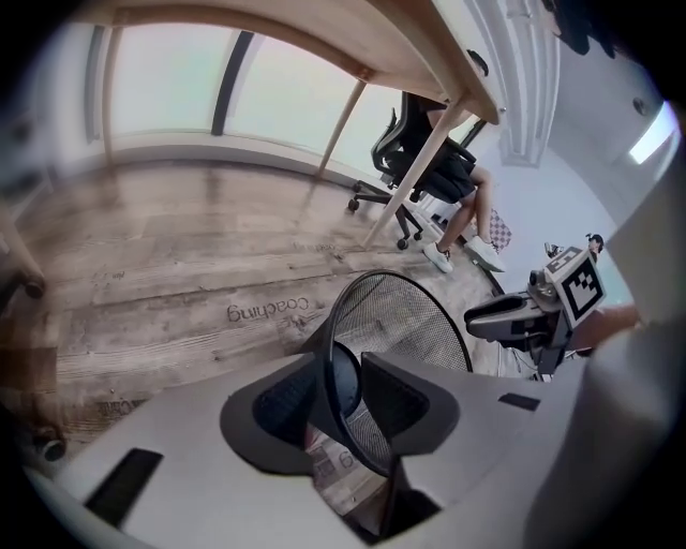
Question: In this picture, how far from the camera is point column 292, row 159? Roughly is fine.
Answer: 85 centimeters

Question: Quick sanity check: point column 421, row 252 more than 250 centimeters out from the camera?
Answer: no

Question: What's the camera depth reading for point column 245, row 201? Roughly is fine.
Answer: 56 centimeters

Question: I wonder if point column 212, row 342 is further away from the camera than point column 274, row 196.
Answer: no

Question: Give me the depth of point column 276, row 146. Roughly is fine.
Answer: 90 centimeters

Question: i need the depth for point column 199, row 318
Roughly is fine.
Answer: 28 centimeters

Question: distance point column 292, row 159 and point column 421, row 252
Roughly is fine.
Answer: 109 centimeters

